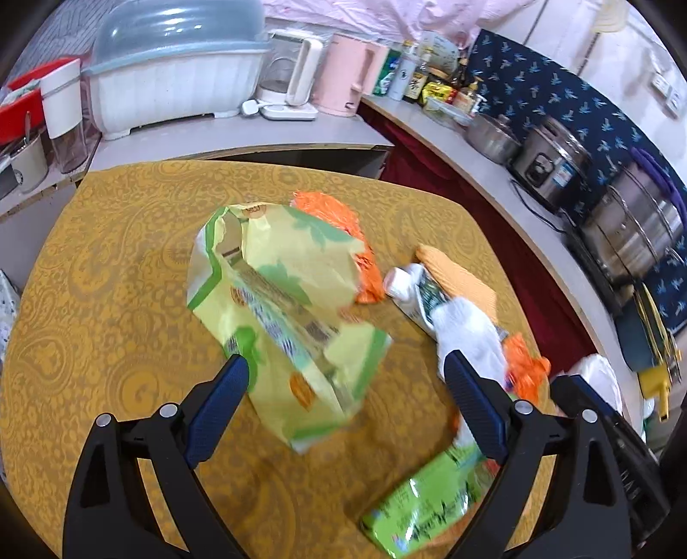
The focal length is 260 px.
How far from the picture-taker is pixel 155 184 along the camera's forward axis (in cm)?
26.4

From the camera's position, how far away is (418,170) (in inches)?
26.07

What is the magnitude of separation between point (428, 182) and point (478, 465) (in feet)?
2.179

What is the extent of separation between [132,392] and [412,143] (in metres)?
0.737

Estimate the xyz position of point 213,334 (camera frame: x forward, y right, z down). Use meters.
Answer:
(0.192, -0.106, 0.045)

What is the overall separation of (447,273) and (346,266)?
18.6 centimetres

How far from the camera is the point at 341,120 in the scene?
618mm

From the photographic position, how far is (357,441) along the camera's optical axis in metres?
0.177

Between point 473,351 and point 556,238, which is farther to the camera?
point 556,238

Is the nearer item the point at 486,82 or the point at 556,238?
the point at 556,238

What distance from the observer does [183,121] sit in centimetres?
41.4

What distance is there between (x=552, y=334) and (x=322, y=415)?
663mm

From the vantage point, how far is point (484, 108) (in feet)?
2.919

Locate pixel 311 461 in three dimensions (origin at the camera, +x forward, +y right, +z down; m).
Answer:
(0.159, -0.024, 0.134)

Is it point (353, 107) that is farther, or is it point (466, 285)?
point (353, 107)

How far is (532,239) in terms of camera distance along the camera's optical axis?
436 mm

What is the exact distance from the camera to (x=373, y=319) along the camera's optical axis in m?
0.246
